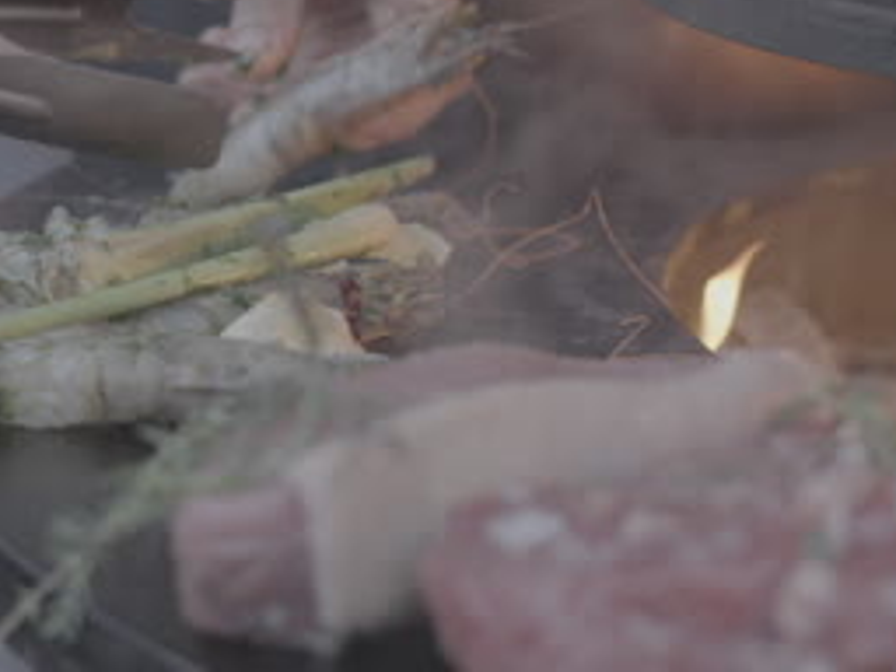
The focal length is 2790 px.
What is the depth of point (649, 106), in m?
1.51
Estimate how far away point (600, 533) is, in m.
0.90
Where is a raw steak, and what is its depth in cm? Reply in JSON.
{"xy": [446, 463], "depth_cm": 93.7}
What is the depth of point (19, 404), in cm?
111.9
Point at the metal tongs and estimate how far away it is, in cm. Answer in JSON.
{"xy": [61, 78], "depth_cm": 121.1}
